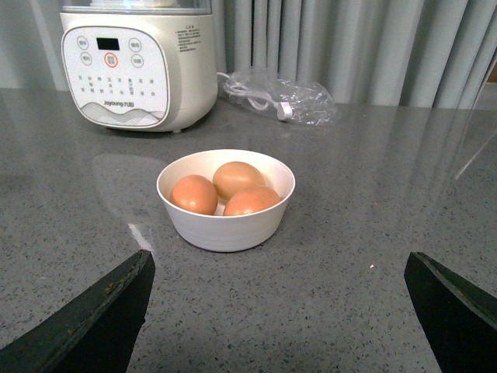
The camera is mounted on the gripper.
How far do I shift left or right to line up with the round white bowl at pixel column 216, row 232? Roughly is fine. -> left by 3 centimeters
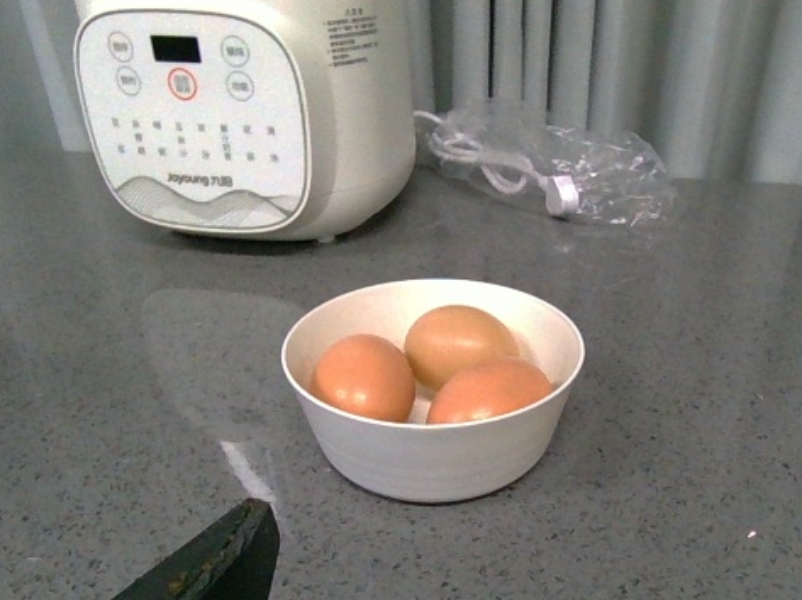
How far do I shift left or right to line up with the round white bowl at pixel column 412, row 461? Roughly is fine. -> left by 3 centimeters
